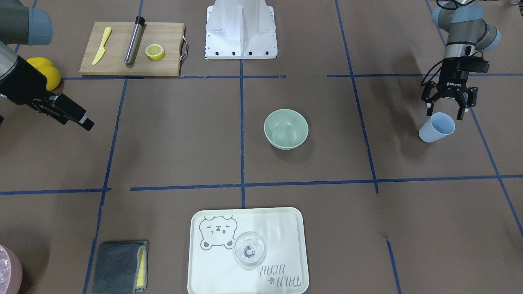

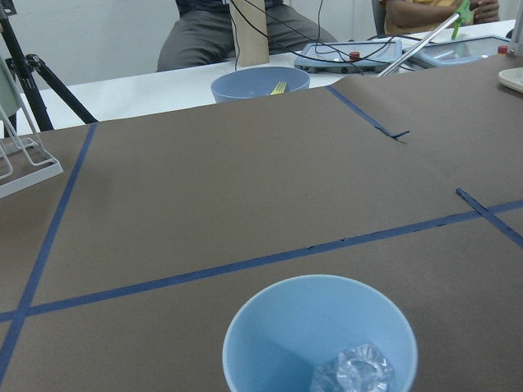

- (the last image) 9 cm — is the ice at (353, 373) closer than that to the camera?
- No
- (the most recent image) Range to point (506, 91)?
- 58.3 cm
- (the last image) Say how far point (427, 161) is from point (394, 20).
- 151.8 cm
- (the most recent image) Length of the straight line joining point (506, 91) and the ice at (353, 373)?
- 56.8 cm
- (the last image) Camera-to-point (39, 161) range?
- 51.1 cm
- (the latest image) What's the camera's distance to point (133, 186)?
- 44.5 cm
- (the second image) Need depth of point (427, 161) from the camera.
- 43.0 cm
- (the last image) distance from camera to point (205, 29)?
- 136.8 cm
